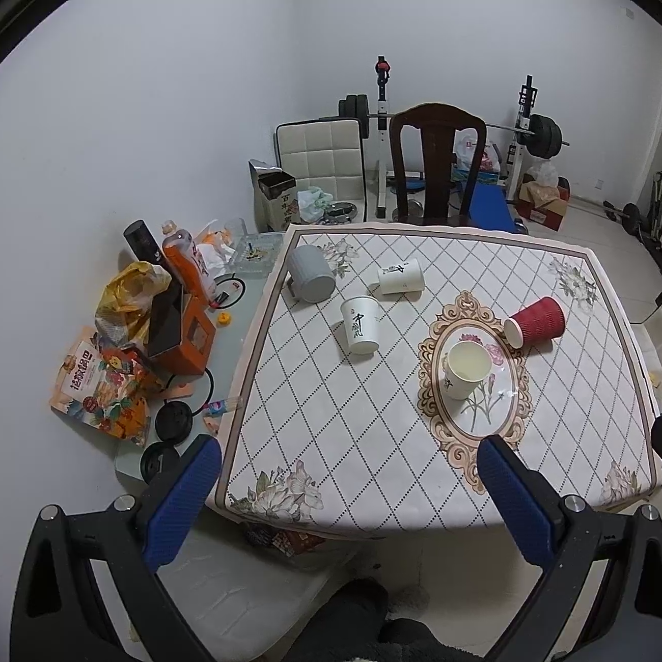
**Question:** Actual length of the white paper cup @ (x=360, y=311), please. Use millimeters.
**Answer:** About 108mm.

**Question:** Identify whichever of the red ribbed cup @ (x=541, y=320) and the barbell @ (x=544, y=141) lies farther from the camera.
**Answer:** The barbell.

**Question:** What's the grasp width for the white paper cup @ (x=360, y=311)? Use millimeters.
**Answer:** About 63mm.

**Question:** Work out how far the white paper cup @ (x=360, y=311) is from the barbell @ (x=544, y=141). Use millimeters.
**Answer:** About 2052mm.

